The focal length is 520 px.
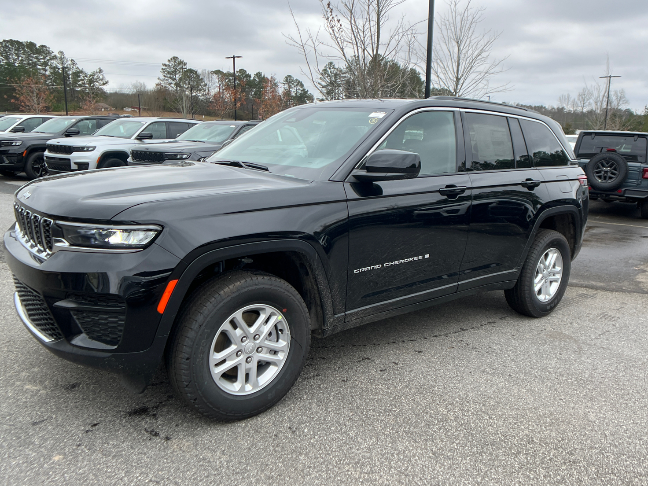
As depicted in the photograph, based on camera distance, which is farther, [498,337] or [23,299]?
[498,337]

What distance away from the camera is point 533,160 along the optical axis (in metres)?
4.45

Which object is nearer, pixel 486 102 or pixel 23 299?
pixel 23 299

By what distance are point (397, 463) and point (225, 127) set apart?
10013 mm

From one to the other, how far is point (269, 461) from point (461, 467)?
909 mm

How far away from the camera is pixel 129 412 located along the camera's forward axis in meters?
2.81

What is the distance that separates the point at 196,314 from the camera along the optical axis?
2.51 metres

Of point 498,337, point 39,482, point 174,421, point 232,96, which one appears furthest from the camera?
point 232,96

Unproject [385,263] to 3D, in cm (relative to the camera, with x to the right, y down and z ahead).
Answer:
(39, 13, 328)

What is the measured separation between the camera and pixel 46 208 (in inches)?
101

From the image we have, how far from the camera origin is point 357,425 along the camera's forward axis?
2.77 meters

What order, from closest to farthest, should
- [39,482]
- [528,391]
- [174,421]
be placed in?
[39,482] < [174,421] < [528,391]

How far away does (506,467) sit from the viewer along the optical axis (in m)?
2.48

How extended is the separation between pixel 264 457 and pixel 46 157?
11968 millimetres

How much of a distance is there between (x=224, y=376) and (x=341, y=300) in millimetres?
820

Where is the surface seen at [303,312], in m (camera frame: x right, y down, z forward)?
(-0.12, 0.39, 2.90)

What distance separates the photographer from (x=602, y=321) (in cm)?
462

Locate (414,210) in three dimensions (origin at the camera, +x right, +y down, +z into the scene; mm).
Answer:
(594, -215, 3394)

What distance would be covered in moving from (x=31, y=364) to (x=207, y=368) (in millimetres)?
1487

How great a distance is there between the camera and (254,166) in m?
3.50

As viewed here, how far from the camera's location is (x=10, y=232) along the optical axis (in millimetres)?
3138

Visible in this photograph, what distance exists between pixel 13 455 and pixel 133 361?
70 centimetres
